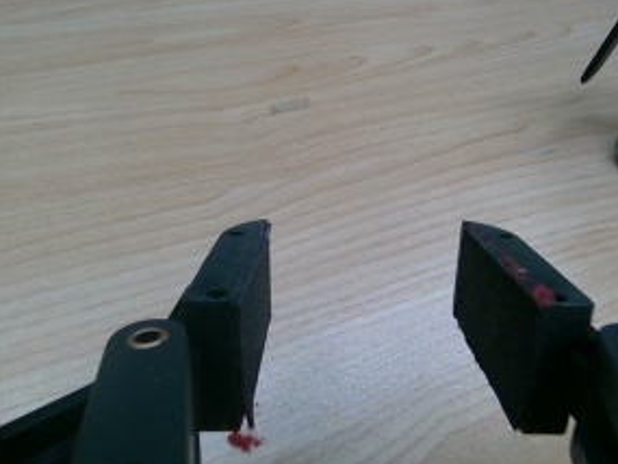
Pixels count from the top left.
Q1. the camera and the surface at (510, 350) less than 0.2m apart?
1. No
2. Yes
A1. 2

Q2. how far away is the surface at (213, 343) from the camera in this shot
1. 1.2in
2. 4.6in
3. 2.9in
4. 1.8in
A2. 3

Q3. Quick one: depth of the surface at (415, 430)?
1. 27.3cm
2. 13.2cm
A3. 2

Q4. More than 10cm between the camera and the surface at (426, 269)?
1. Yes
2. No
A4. 1

